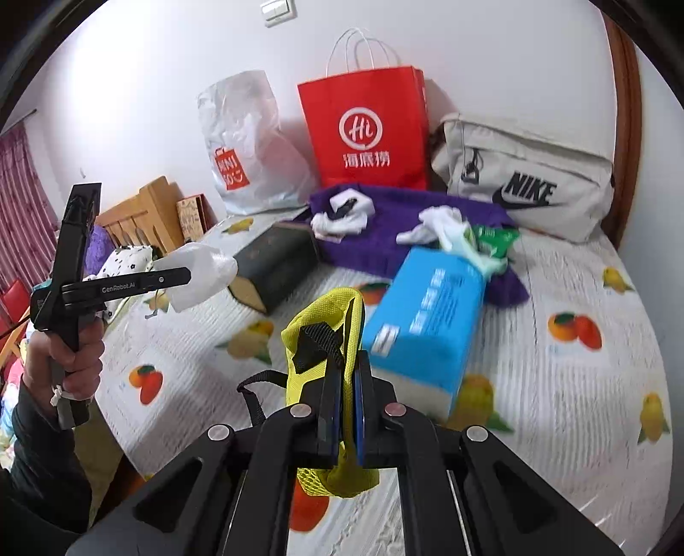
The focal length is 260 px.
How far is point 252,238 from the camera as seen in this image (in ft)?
1.629

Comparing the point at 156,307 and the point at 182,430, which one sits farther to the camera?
the point at 156,307

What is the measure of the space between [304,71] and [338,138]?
0.781 feet

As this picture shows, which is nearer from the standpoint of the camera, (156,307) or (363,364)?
(363,364)

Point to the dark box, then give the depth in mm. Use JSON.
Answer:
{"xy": [274, 265], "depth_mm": 310}

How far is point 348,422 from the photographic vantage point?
0.299ft

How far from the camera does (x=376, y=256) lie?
0.330 m

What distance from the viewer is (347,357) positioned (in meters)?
0.109

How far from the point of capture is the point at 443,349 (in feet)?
0.604

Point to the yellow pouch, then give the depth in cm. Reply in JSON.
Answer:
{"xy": [325, 338], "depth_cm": 13.6}

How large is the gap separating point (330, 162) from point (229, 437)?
0.544 m

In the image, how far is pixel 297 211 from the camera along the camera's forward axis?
0.550 m

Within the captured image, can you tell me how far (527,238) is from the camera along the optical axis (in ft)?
1.181

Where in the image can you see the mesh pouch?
(201, 274)

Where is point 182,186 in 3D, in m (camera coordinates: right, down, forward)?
(-0.659, -0.416, 0.835)

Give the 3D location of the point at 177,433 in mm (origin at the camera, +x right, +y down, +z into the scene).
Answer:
(-185, 154, 210)

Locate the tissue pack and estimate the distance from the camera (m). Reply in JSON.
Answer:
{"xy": [428, 325], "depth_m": 0.201}

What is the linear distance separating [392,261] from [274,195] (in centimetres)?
34.3

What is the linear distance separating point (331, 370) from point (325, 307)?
47 mm

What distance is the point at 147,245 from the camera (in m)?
1.083

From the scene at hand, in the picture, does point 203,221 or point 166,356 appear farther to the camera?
point 203,221

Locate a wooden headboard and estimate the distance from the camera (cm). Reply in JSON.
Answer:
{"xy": [137, 214], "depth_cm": 91.6}

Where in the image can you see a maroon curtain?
(22, 205)
